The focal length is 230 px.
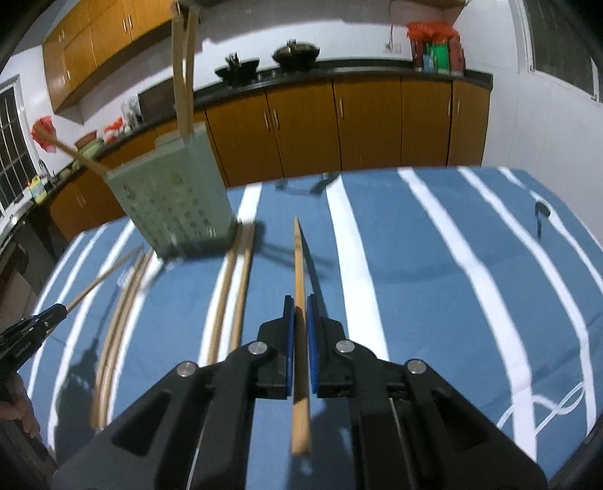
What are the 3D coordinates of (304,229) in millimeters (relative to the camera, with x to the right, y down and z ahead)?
(5, -20, 281)

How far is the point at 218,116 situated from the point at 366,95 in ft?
2.879

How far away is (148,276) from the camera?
262mm

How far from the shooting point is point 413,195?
302 millimetres

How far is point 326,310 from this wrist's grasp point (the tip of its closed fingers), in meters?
0.073

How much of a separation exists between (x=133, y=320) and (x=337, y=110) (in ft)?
4.440

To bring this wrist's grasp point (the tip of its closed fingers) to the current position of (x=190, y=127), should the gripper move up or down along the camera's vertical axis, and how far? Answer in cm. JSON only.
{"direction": "up", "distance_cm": 14.2}

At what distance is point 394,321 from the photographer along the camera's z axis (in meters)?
0.176

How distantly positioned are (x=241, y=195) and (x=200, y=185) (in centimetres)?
16.0

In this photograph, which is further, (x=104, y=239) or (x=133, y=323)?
(x=104, y=239)

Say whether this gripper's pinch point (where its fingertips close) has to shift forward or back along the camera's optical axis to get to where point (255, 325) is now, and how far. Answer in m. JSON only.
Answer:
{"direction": "forward", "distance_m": 0.065}

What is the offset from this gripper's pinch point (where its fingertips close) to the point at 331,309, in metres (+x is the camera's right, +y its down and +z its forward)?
(0.026, 0.019, 0.067)

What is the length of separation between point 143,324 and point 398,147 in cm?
155.9

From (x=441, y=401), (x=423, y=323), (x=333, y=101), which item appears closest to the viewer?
(x=441, y=401)

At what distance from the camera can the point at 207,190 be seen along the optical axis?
21.9cm

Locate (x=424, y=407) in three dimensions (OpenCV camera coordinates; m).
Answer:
(0.034, 0.045, 0.045)

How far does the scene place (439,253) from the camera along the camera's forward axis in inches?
8.60

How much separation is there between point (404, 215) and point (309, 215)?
0.409 feet

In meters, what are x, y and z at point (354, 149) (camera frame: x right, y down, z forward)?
(0.343, -0.604, 1.341)

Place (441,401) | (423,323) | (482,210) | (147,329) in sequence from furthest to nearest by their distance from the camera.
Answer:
(482,210) > (147,329) > (423,323) > (441,401)

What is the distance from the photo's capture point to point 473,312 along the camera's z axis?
0.523ft

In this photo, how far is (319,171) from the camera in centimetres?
144.8

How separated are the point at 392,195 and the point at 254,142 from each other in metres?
1.199

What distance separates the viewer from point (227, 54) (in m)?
1.260

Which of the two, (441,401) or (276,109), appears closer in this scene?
(441,401)

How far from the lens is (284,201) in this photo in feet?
1.098

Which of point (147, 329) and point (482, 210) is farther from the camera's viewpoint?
point (482, 210)
